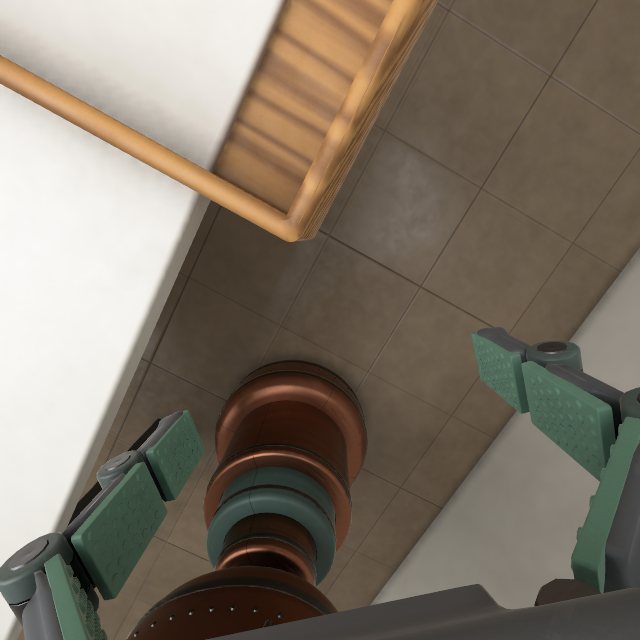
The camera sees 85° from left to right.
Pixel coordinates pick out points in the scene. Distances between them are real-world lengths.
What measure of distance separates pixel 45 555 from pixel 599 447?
0.15 meters

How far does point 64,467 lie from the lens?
49.3 cm

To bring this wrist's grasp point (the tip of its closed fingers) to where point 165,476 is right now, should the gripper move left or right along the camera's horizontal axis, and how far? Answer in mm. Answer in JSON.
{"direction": "left", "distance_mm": 68}

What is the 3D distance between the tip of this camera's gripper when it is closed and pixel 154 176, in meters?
0.36

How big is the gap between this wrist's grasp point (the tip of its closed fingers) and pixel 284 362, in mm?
1064

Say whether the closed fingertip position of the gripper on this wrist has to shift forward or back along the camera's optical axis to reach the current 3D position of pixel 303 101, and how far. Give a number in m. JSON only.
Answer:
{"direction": "forward", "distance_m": 0.221}

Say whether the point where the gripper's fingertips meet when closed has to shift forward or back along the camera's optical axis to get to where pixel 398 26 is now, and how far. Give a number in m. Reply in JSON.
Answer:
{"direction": "forward", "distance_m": 0.025}

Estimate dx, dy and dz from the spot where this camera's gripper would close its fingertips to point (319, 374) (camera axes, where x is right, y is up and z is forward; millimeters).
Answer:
(-7, -146, 991)

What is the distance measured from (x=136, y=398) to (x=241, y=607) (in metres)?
1.04

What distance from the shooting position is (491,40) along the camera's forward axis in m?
1.02

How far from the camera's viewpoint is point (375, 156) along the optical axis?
1.10m

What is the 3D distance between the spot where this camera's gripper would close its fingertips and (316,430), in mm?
844

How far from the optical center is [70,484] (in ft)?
1.64

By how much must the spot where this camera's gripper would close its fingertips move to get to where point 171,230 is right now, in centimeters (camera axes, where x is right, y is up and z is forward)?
(-18.2, 14.2, 24.6)

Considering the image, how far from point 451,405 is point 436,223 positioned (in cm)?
66.3

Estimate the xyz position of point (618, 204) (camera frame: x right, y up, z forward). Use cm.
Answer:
(95.9, 37.1, 111.3)

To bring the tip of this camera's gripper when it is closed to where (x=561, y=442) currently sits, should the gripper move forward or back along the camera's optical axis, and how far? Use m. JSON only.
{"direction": "back", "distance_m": 0.061}

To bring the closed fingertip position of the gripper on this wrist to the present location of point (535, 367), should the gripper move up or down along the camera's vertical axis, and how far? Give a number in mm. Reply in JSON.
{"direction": "up", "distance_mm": 20}

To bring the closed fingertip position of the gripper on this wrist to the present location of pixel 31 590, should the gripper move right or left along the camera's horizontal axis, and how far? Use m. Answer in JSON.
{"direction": "left", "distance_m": 0.080}

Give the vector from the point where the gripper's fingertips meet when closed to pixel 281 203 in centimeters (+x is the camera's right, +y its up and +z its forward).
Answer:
(-5.2, 17.5, 24.7)
